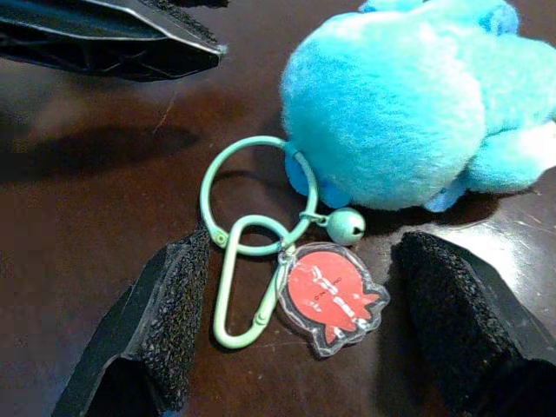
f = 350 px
distance from the mint carabiner at 247,282 to the point at 433,324 is roughly 2.1 in
Of the mint carabiner at 247,282 and the point at 85,350, the one sitting further away is the mint carabiner at 247,282.
The straight-line distance between the point at 383,388 and the point at 392,43 is 3.7 in.
Seen from the camera, the point at 392,43 lies at a depth of 3.7 in.
The picture puts the point at 109,180 at a depth of 5.6 in.
The camera is separated from the point at 433,324 by 3.4 in.
From the look of it, the point at 251,253 is 4.4 in from the camera.
